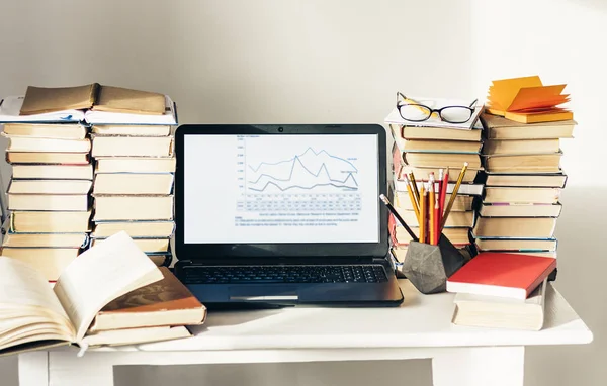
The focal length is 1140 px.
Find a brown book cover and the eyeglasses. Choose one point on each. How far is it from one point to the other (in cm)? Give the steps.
Brown book cover: at (91, 100), depth ≈ 202.2 cm
Eyeglasses: at (427, 112), depth ≈ 204.0 cm
Gap across the image ≈ 60.0 cm
Depth gap = 204.0 - 202.2 = 1.8 cm
Distance = √(gap across the image² + depth gap²) = √(60.0² + 1.8²) = 60.0 cm
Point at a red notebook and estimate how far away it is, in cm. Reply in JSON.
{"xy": [502, 275], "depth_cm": 188.9}
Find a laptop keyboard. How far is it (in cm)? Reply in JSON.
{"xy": [283, 275], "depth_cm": 201.6}
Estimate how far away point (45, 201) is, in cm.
203.4
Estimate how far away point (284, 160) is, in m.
2.12
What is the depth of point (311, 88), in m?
2.31
